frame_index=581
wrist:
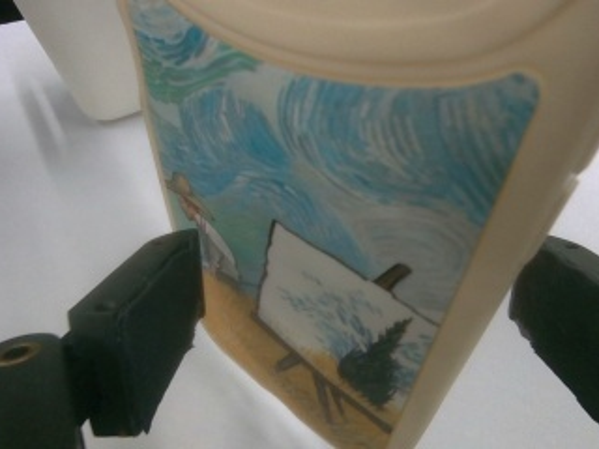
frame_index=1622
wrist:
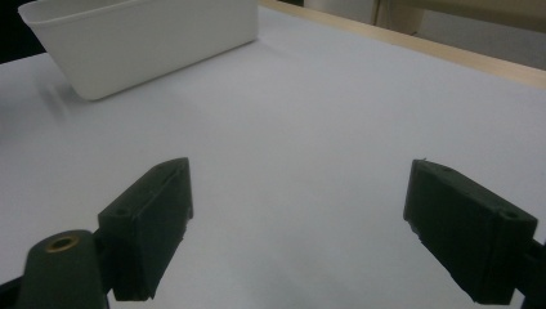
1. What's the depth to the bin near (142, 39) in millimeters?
Around 327 millimetres.
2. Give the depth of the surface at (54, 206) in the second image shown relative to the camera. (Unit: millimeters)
It's about 224 millimetres away.
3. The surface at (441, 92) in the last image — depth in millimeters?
Approximately 308 millimetres.
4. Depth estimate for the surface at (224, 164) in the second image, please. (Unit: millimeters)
248 millimetres, roughly.
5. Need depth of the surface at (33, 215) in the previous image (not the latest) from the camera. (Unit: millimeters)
The surface at (33, 215) in the previous image (not the latest) sits about 244 millimetres away.
